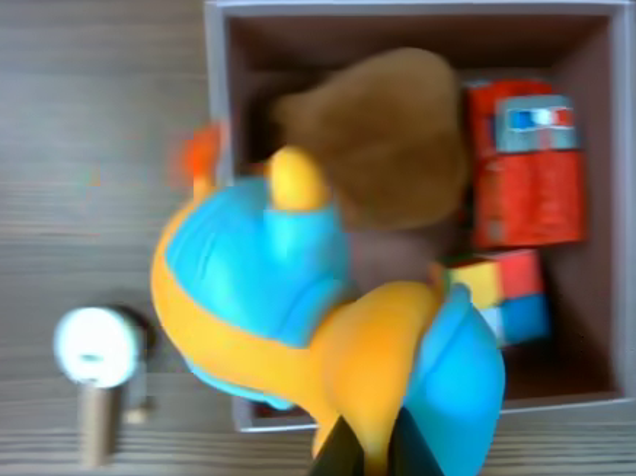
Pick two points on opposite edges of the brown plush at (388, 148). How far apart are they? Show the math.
Real span ≈ 8.4 cm
Opposite edges: (351, 67), (423, 225)
Span in pixels = √((423 - 351)² + (225 - 67)²) = 174 px
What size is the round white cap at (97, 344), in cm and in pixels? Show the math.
Real span ≈ 4.8 cm
Opposite edges: (97, 307), (97, 386)
Span in pixels = 386 - 307 = 79 px
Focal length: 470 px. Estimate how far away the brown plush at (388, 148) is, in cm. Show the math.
Distance = focal length × real span / span in pixels = 470 × 8.4 / 174 = 22.7 cm
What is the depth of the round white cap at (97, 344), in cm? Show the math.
Distance = focal length × real span / span in pixels = 470 × 4.8 / 79 = 28.6 cm
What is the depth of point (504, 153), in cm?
23.9
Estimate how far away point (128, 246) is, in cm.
29.3
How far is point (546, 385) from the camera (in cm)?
25.1
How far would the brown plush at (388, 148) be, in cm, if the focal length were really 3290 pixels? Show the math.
Distance = focal length × real span / span in pixels = 3290 × 8.4 / 174 = 158.8 cm
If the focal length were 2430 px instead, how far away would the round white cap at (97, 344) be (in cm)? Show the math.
Distance = focal length × real span / span in pixels = 2430 × 4.8 / 79 = 147.6 cm
